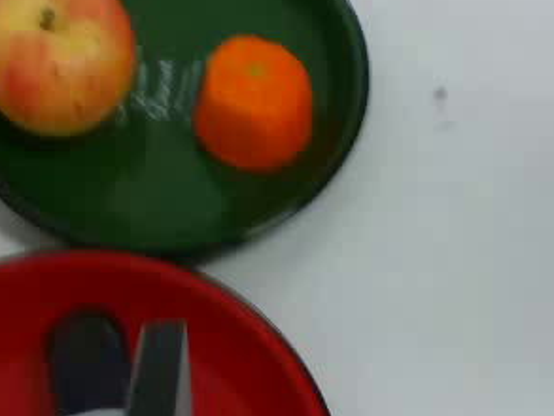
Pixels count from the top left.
### Let me know the depth of the red plate at 271,381. I need it in cm. No need to be exact.
53

### Give me the depth of the surface at 428,195. I need it in cm. No need to be exact.
61

### Find the green plate. Give the pixel, then the depth in cm.
103,214, 59 centimeters

### I'd like to know the distance between the surface at 509,0 and the surface at 263,50. I need it in cm. No need to be exact.
17

